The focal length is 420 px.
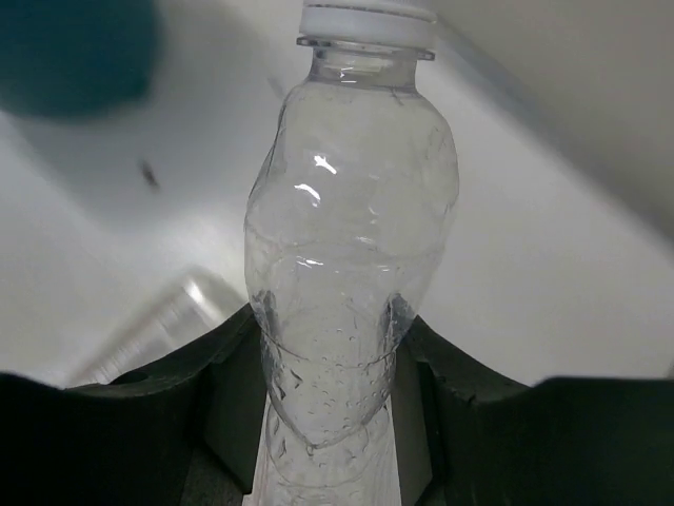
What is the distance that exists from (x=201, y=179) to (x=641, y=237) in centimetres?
49.2

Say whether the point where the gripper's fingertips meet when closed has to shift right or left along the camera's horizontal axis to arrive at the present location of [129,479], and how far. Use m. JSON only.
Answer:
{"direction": "left", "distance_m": 0.024}

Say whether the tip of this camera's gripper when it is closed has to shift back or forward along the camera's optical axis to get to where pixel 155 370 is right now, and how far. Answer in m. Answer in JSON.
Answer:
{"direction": "back", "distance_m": 0.068}

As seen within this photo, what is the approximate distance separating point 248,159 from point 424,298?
0.774ft

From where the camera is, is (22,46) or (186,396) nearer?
(186,396)

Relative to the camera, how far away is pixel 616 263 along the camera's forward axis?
45.7 centimetres

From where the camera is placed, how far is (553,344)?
17.05 inches

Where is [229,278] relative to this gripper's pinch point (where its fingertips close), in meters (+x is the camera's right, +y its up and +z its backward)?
(-0.112, -0.010, -0.265)

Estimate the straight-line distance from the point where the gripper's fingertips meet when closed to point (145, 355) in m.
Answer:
0.319

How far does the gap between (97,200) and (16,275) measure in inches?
4.05

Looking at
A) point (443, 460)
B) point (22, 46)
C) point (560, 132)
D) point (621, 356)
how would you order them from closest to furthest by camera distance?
point (443, 460)
point (22, 46)
point (621, 356)
point (560, 132)

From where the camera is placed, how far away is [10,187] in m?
0.411

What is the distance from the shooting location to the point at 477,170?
0.459 meters

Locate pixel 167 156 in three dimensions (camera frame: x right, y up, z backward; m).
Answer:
(-0.187, 0.098, -0.430)

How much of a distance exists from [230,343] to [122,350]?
35.9cm

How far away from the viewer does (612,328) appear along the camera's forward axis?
44.3 cm

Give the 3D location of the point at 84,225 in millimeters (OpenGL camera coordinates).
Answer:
(-263, 25, -411)

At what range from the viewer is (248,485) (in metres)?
0.109

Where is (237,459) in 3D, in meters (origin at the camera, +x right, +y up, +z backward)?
(-0.026, -0.050, -0.098)

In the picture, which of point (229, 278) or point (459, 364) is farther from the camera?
point (229, 278)

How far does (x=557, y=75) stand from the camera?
0.443 metres

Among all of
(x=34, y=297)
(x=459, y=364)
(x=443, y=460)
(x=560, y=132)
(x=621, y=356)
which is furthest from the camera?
(x=560, y=132)

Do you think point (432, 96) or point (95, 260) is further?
point (432, 96)

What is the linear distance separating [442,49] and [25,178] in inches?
18.58

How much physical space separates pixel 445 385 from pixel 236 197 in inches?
15.35

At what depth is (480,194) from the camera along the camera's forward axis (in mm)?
455

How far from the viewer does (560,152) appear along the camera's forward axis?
1.555ft
